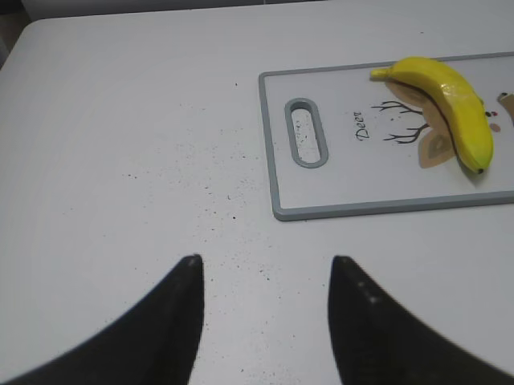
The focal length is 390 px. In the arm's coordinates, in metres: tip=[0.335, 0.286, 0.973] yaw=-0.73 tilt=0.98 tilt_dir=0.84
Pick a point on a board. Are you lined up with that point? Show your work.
Board: pixel (385, 185)
Spot straight below the gripper: below the picture
Offset right in the picture ≈ 0.126 m
Offset up in the picture ≈ 0.185 m
Picture right, in the arm's axes = (cos(yaw), sin(yaw)) = (cos(-0.73), sin(-0.73)) = (0.745, -0.667)
Picture up, in the arm's axes = (-sin(yaw), cos(yaw)) = (0.667, 0.745)
Move = offset right * picture right + offset up * picture up = 0.126 * (0.745, -0.667) + 0.185 * (0.667, 0.745) = (0.217, 0.054) m
New position = tip + move = (0.335, 0.286) + (0.217, 0.054) = (0.552, 0.340) m
Distance to move = sqrt(0.217^2 + 0.054^2) = 0.224 m
Lined up (within 0.02 m)? 0.224 >= 0.02, so no
